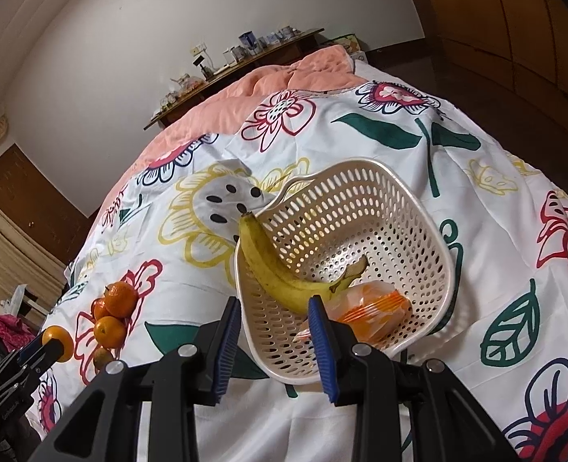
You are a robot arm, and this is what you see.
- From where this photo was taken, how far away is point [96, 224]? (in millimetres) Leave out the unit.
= 1185
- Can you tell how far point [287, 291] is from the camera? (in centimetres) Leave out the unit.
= 21.7
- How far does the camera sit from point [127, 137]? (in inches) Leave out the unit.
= 100.1
